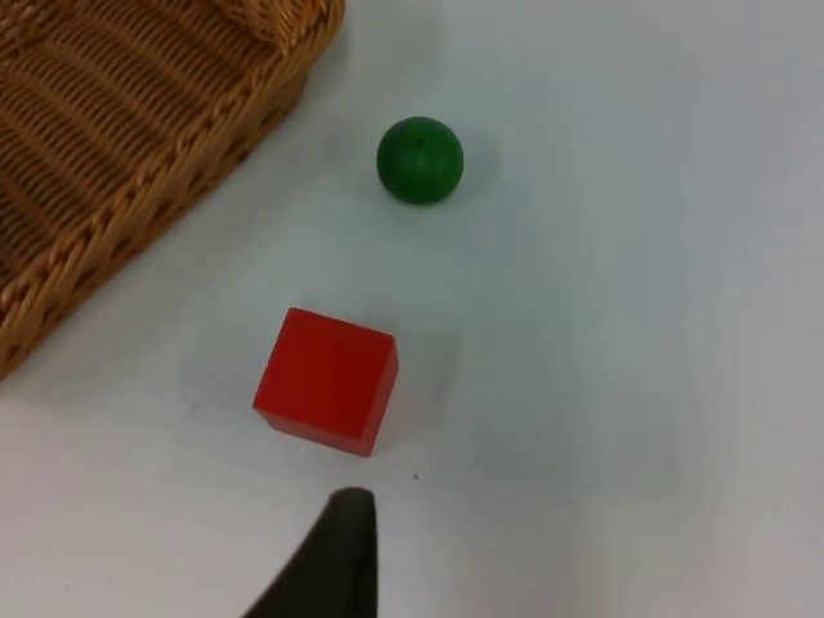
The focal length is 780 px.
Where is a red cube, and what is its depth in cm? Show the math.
Pixel: (325, 379)
Endpoints: (309, 439), (346, 322)
Size in the image = √((346 − 309)² + (439 − 322)²) = 123 px
Actual size ≈ 5.6 cm
Distance from the camera = focal length × actual size ÷ size in the image = 780 × 5.6 ÷ 123 = 35.5 cm
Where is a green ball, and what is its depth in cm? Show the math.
Pixel: (421, 160)
Endpoints: (420, 116), (420, 205)
Size in the image = 205 − 116 = 89 px
Actual size ≈ 4.4 cm
Distance from the camera = focal length × actual size ÷ size in the image = 780 × 4.4 ÷ 89 = 38.6 cm
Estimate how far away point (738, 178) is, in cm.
41.9
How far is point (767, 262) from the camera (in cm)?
40.2
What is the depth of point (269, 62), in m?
0.37
